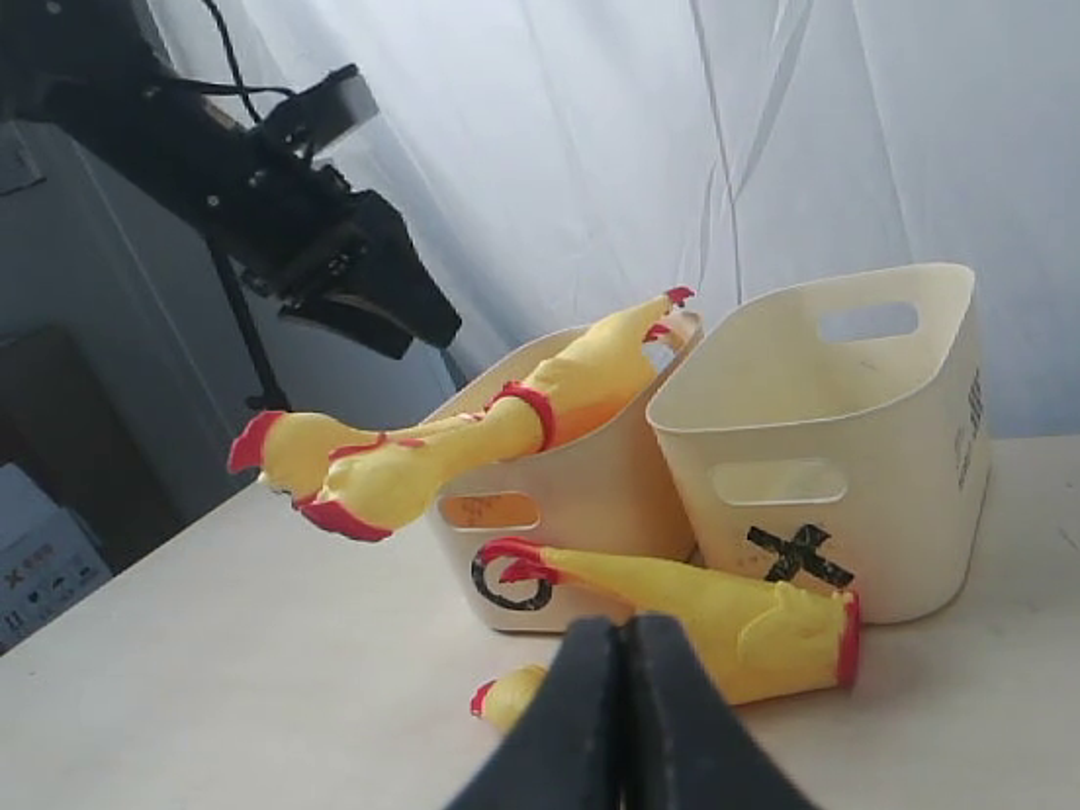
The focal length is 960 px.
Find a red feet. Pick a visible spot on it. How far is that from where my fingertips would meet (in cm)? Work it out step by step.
Where the fingertips would meet: at (635, 699), depth ≈ 12.0 cm
Red feet: at (249, 445), depth ≈ 55.0 cm
Ahead = object depth − fingertip depth = 55.0 − 12.0 = 43.0 cm
Right of the fingertips ≈ -21.3 cm
Down from the fingertips ≈ -2.4 cm
Distance = √(ahead² + right² + down²) = √(43.0² + (-21.3)² + (-2.4)²) = 48.0 cm
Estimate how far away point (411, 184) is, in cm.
108.7
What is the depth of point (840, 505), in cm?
52.6
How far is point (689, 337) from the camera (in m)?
0.761
